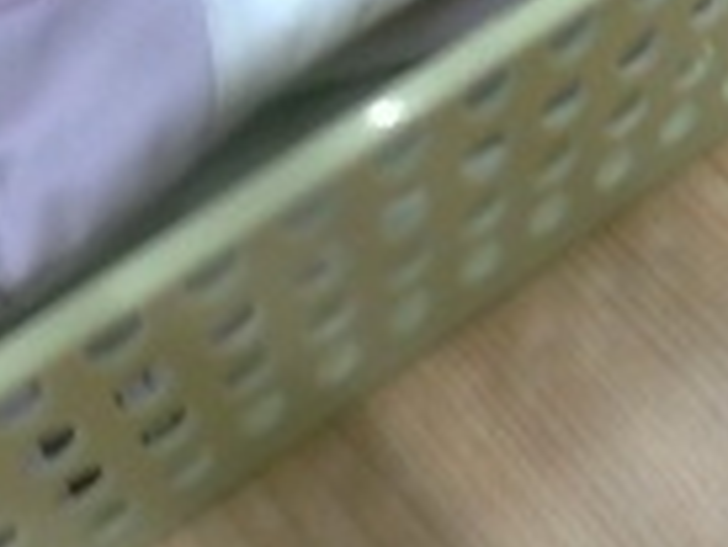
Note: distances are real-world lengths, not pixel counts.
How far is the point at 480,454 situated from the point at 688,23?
7.9 centimetres

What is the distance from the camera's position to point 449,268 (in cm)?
19.2

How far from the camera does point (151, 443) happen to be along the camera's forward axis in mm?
169

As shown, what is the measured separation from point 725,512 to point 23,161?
4.94 inches

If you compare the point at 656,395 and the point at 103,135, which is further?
the point at 656,395

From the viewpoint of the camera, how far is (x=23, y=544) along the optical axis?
6.51 inches

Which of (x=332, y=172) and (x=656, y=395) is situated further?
(x=656, y=395)

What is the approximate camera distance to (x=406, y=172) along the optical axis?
6.27 inches

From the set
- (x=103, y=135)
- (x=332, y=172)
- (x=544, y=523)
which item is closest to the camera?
(x=332, y=172)

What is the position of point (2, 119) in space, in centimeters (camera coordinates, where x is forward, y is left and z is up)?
(16.7, 5.4, 2.3)

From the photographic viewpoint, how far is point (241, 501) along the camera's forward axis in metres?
0.203

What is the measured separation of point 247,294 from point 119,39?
46 millimetres

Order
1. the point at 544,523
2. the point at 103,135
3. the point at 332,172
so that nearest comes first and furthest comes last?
the point at 332,172 < the point at 103,135 < the point at 544,523

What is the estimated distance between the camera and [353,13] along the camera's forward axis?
172 millimetres

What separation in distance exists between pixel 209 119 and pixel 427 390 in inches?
2.79

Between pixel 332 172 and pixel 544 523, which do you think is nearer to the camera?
pixel 332 172

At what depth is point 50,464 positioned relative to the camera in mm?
154

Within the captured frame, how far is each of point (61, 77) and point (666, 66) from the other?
0.095 m

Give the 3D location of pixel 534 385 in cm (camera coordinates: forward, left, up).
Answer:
(21.0, -3.0, -2.0)

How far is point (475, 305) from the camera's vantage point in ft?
0.695

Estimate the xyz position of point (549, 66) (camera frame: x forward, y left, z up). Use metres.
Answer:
(0.163, -0.025, 0.029)

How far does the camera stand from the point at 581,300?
218 millimetres

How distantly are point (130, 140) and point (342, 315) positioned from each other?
0.141 ft
